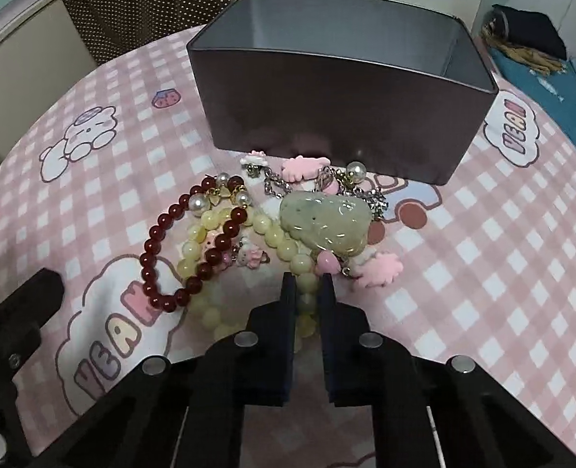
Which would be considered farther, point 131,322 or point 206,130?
point 206,130

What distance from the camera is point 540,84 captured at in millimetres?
647

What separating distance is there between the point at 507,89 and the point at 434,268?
0.208 metres

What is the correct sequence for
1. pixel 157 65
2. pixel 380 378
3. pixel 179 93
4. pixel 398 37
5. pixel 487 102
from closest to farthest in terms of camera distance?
pixel 380 378 → pixel 487 102 → pixel 398 37 → pixel 179 93 → pixel 157 65

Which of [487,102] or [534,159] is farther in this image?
[534,159]

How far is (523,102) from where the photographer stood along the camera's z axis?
0.617 ft

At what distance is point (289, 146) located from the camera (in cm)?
15.5

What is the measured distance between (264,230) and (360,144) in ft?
0.209

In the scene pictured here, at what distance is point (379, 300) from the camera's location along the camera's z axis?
0.127 m

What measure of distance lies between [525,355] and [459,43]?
183 millimetres

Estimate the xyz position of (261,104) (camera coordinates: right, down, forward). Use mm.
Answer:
(-13, -61, 133)

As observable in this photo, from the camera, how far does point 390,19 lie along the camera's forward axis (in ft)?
0.485

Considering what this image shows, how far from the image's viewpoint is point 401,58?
0.567ft

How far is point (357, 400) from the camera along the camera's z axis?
0.069m

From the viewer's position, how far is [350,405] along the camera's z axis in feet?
0.228

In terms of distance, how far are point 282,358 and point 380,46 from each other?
197 millimetres

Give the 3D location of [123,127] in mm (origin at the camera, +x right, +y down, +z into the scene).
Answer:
(-121, -75, 185)

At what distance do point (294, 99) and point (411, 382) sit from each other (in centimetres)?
12.0

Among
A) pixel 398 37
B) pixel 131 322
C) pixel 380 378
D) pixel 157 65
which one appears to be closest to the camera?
pixel 380 378

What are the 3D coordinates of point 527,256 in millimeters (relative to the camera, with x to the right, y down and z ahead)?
(135, 16, 130)

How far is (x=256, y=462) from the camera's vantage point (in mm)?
96

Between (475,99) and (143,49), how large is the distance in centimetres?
30.3
